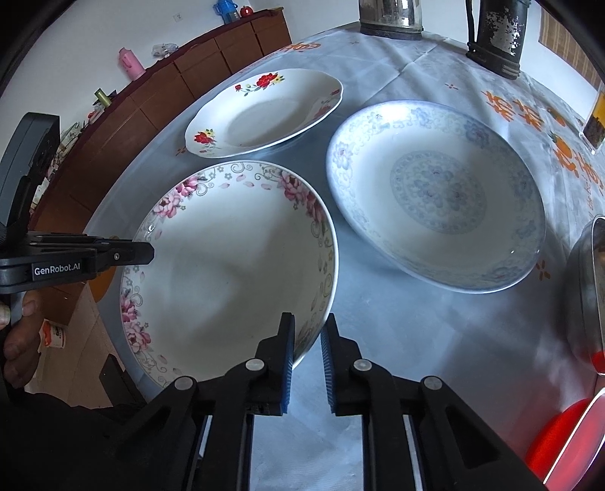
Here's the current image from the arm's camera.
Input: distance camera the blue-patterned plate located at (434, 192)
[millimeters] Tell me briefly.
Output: The depth is 154 mm.
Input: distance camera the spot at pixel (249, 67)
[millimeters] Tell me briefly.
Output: The depth is 325 mm.
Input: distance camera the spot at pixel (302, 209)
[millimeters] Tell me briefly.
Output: The depth is 151 mm.
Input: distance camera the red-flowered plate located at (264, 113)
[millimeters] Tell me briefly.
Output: The depth is 233 mm.
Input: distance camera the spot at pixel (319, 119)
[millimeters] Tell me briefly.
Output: The depth is 167 mm.
